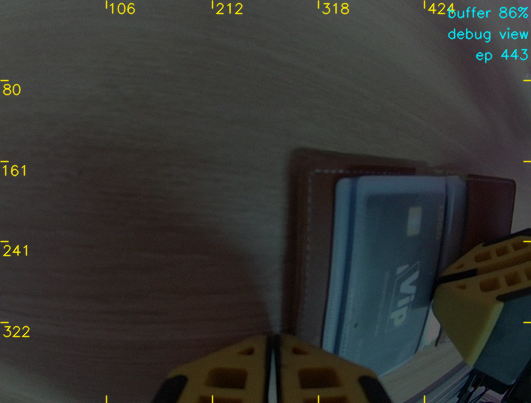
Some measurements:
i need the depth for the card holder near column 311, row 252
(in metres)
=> The depth of the card holder near column 311, row 252 is 0.086 m.
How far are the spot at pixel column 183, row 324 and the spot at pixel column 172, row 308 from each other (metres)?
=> As the crow flies, the spot at pixel column 183, row 324 to the spot at pixel column 172, row 308 is 0.007 m.
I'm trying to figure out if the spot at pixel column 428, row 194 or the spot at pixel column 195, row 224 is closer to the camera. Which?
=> Between the spot at pixel column 428, row 194 and the spot at pixel column 195, row 224, the one closer to the camera is the spot at pixel column 195, row 224.
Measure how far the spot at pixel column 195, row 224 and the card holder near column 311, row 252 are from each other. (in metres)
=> The direct distance between the spot at pixel column 195, row 224 and the card holder near column 311, row 252 works out to 0.037 m.
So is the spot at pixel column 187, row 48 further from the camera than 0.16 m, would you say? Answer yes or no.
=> No.
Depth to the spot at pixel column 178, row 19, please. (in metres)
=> From the lens, the spot at pixel column 178, row 19 is about 0.064 m away.
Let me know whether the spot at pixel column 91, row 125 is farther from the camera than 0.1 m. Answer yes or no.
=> No.
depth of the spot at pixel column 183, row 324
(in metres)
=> The camera's distance to the spot at pixel column 183, row 324 comes out to 0.079 m.
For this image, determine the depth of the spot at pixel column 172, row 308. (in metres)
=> From where the picture was taken, the spot at pixel column 172, row 308 is about 0.077 m away.
